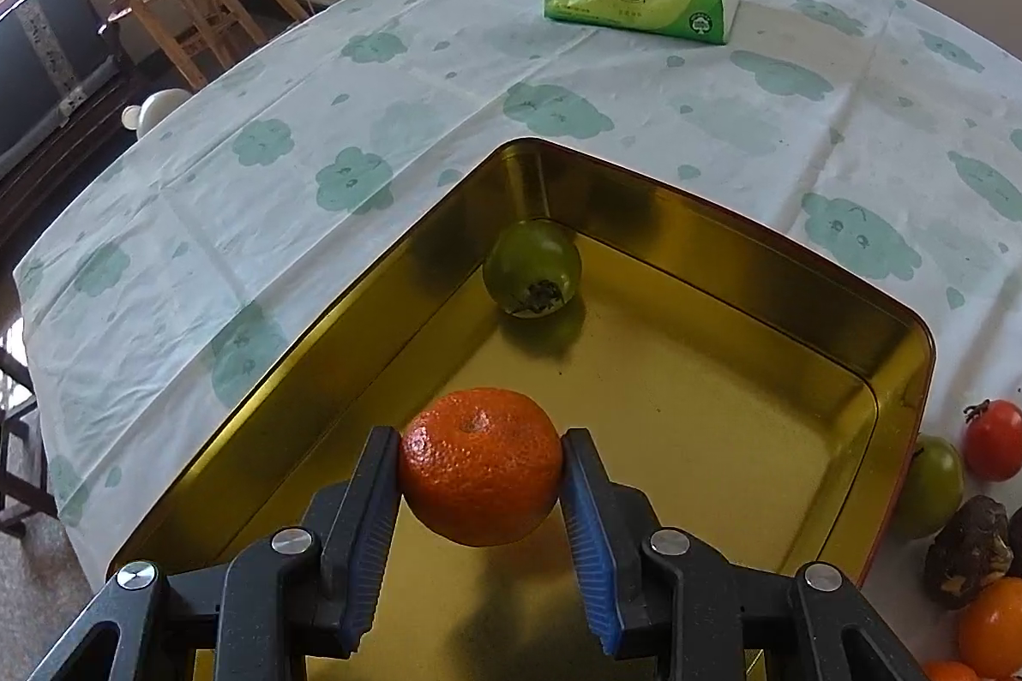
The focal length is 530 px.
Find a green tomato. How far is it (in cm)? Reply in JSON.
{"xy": [533, 267], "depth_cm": 18.7}
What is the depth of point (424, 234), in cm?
18.7
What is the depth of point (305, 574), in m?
0.074
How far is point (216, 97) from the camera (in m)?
0.403
